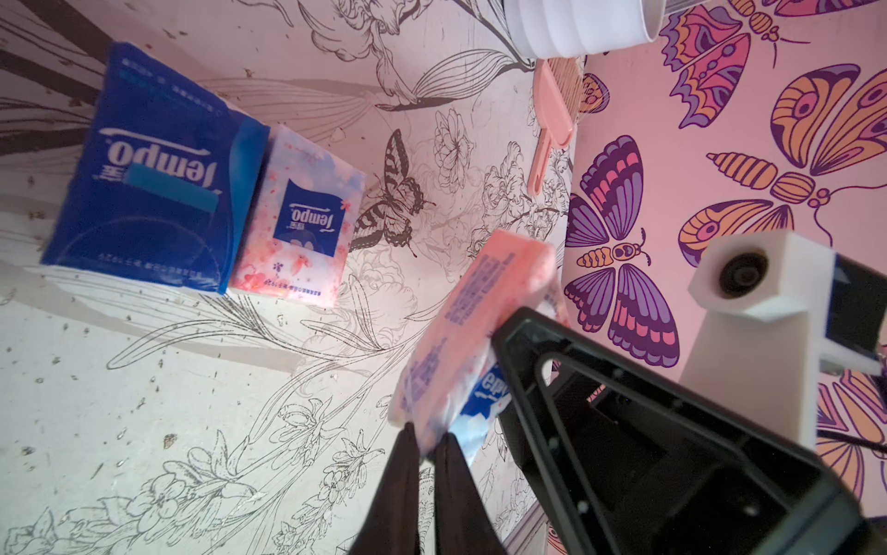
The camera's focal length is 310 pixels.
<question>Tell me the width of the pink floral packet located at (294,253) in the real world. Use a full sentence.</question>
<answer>The true width of the pink floral packet located at (294,253) is 4.7 centimetres.</answer>
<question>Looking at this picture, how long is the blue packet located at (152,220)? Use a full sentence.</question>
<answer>The maximum extent of the blue packet located at (152,220) is roughly 6.9 centimetres.</answer>
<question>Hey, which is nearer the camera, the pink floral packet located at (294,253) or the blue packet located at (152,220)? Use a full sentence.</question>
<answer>Looking at the pink floral packet located at (294,253) and the blue packet located at (152,220), the camera sits closer to the blue packet.</answer>
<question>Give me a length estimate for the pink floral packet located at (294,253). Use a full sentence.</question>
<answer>A ruler laid along the pink floral packet located at (294,253) would read about 6.9 centimetres.</answer>
